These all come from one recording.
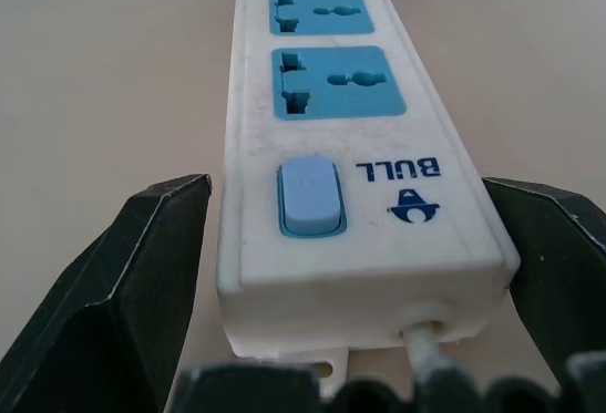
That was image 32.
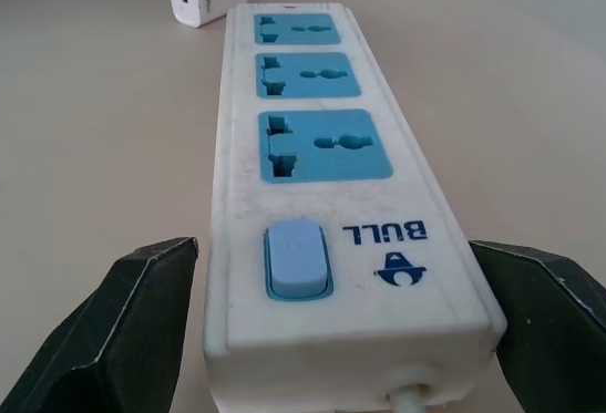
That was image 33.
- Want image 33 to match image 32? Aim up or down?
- down
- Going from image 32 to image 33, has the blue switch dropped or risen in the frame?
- dropped
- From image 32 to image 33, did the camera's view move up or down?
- up
